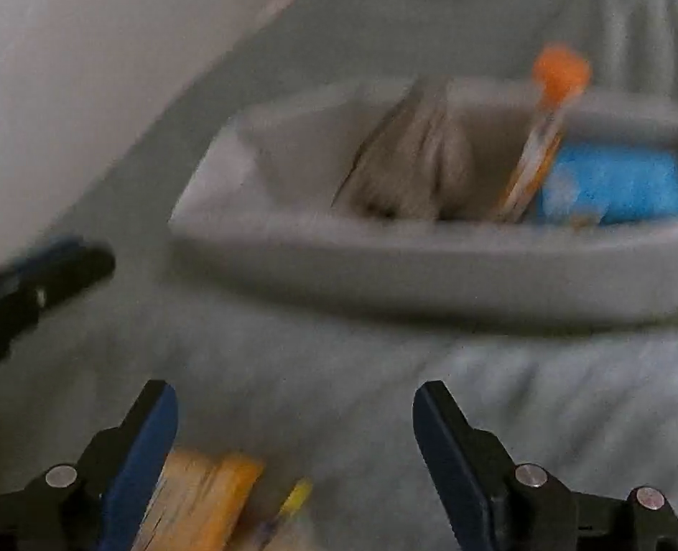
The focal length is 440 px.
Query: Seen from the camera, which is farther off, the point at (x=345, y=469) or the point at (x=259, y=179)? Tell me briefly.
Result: It would be the point at (x=259, y=179).
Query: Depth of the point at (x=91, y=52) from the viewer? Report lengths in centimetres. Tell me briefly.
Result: Estimated at 51.7 cm.
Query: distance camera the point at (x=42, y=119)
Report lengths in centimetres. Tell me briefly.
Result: Approximately 47.6 cm.
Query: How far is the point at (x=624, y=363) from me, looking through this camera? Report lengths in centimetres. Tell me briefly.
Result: Around 18.6 cm.
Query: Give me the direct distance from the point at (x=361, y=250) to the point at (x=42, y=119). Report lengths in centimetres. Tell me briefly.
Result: Just about 52.1 cm.
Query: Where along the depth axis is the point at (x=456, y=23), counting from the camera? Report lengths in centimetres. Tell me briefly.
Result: About 37.9 cm from the camera.
